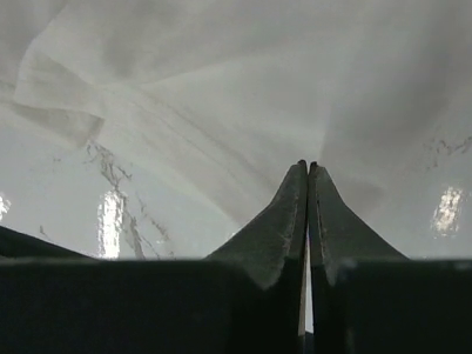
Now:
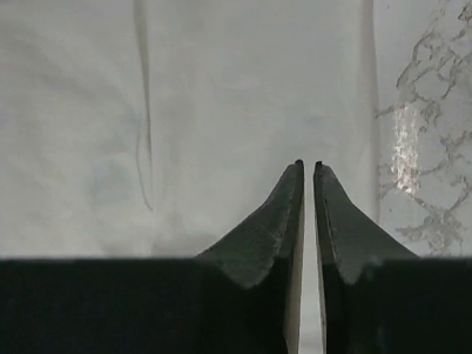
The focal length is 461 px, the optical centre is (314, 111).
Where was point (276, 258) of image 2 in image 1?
on the gripper
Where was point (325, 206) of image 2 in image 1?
on the gripper
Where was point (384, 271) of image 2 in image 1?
on the gripper
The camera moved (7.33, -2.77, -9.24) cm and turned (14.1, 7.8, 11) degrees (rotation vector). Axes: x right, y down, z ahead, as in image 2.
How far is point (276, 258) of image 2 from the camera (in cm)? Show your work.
In image 1: it moves with the camera, so can't triangulate
Depth by eye ≈ 7.7 cm
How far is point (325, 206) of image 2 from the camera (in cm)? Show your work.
In image 1: it moves with the camera, so can't triangulate
Depth by eye ≈ 10.6 cm
